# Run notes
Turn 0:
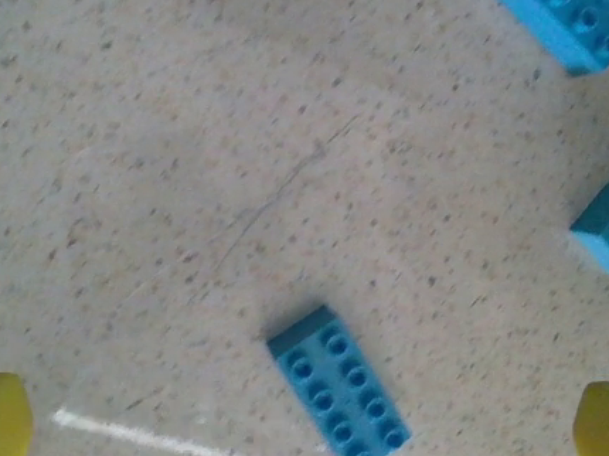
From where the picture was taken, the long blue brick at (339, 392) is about 22.3 cm away.
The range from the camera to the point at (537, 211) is 25.8 cm.
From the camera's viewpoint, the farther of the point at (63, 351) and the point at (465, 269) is the point at (465, 269).
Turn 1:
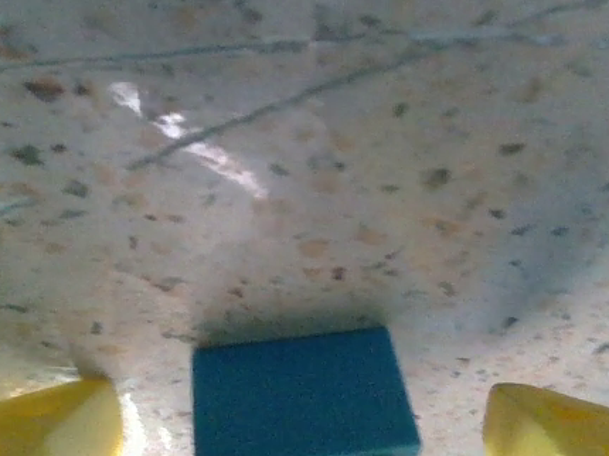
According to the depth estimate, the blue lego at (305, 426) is 7.8 cm from the camera.
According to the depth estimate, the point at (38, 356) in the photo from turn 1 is 8.1 cm from the camera.
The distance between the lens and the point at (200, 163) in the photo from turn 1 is 5.8 cm.
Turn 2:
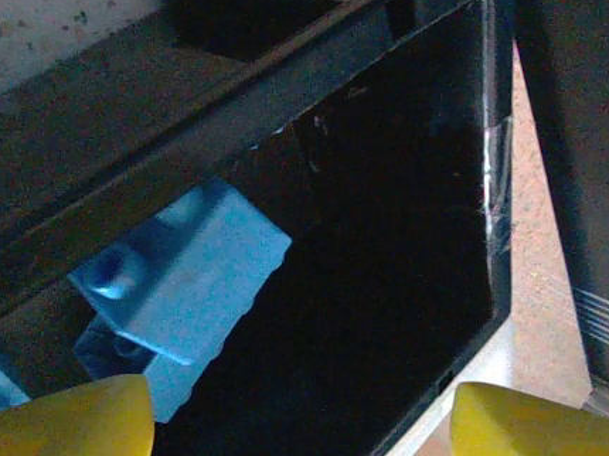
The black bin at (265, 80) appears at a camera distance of 7.7 cm.
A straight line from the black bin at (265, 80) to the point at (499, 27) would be 5.7 cm long.
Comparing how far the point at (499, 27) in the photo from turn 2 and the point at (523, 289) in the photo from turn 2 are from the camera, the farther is the point at (523, 289) in the photo from turn 2.
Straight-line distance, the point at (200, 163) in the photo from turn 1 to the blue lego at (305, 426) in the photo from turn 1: 4.1 cm.
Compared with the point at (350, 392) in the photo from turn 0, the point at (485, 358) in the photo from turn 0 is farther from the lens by 3.6 cm.
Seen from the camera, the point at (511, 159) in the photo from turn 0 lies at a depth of 25.1 cm.
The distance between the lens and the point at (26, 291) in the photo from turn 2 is 6.6 cm.
